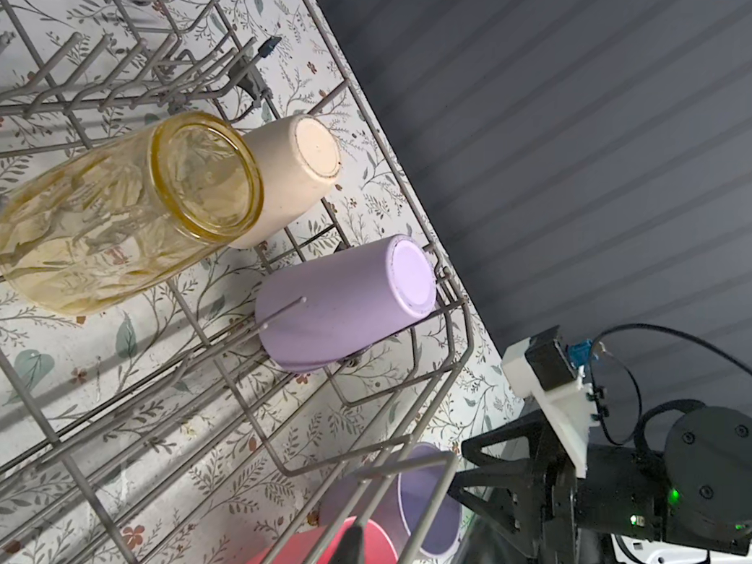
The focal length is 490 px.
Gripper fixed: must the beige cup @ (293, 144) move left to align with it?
No

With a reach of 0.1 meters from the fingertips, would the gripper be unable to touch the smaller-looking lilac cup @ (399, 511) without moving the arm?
Yes

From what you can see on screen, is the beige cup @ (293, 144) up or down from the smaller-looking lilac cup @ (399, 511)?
Up

